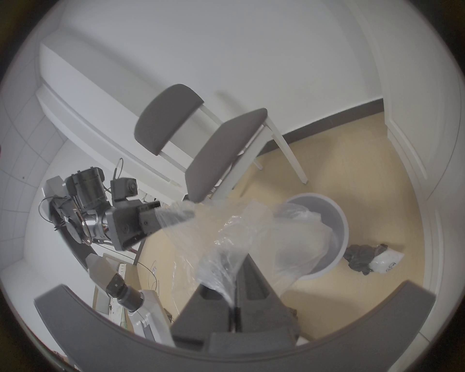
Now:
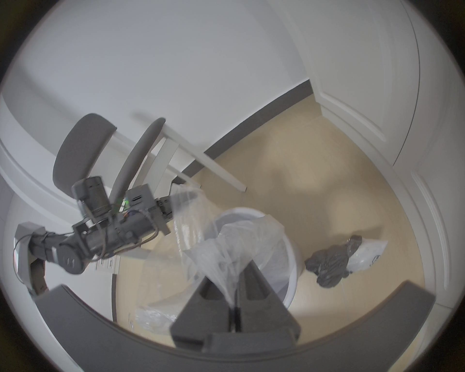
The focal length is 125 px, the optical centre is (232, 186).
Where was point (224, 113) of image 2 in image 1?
[302, 110]
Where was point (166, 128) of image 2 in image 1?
[267, 118]
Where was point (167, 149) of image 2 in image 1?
[263, 135]
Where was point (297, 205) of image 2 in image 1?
[347, 207]
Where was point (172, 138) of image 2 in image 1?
[270, 126]
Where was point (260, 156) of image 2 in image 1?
[325, 156]
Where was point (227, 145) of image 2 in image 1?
[296, 138]
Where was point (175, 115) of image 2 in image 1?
[257, 101]
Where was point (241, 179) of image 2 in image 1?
[304, 172]
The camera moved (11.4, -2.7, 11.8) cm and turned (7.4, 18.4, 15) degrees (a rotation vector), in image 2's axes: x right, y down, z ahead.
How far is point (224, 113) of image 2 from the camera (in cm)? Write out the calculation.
Match in image 1: (302, 110)
Lens distortion: too large to triangulate
Depth ≈ 62.4 cm
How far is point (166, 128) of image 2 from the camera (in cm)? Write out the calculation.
Match in image 1: (267, 118)
Lens distortion: too large to triangulate
Depth ≈ 29.6 cm
